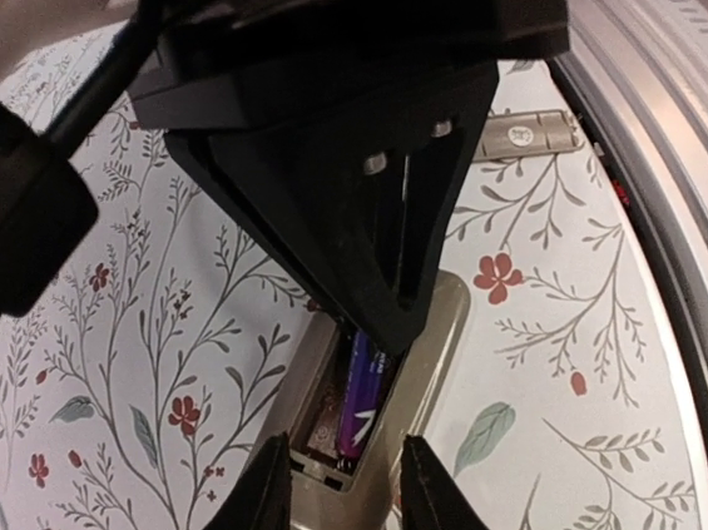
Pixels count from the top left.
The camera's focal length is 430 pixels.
[request] what is distance of the dark purple battery at pixel <369, 362> to the camera
Round it.
[reply] 12 centimetres
